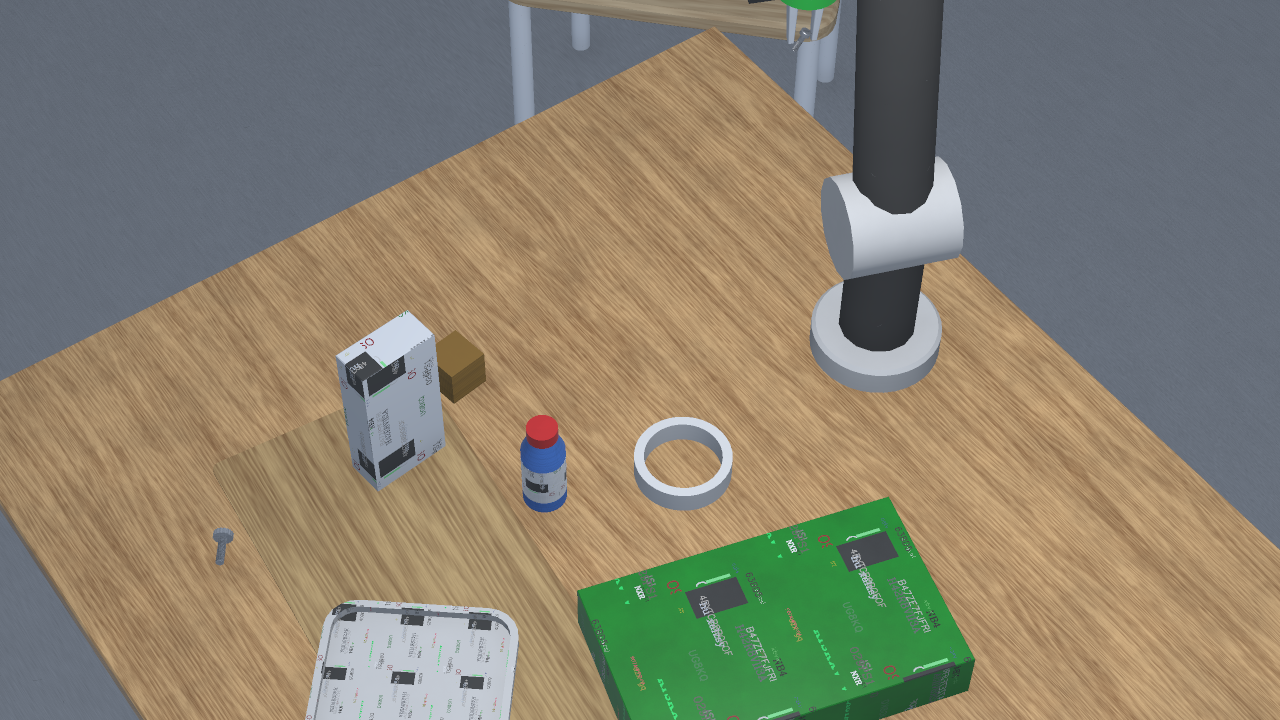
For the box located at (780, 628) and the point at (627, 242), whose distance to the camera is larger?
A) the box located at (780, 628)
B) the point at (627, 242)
B) the point at (627, 242)
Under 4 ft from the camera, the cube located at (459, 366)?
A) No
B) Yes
A) No
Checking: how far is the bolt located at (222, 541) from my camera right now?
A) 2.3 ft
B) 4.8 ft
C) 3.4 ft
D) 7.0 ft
D) 7.0 ft
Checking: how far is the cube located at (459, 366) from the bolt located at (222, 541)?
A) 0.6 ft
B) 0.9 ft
B) 0.9 ft
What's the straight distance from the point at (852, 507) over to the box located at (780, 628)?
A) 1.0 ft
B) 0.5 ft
B) 0.5 ft
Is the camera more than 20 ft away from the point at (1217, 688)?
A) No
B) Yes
A) No
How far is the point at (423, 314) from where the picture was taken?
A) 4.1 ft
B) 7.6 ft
B) 7.6 ft
